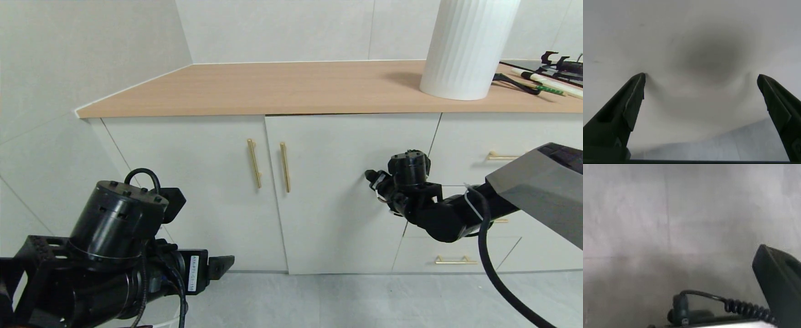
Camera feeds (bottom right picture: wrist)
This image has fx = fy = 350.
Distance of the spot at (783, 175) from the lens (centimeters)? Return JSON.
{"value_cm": 85}
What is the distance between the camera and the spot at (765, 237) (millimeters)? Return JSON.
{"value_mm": 833}
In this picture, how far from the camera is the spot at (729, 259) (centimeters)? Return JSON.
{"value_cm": 80}
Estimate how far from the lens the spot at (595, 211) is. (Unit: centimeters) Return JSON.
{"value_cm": 71}
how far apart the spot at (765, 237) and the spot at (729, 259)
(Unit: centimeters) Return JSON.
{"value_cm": 9}
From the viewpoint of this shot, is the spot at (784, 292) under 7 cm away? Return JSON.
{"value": false}
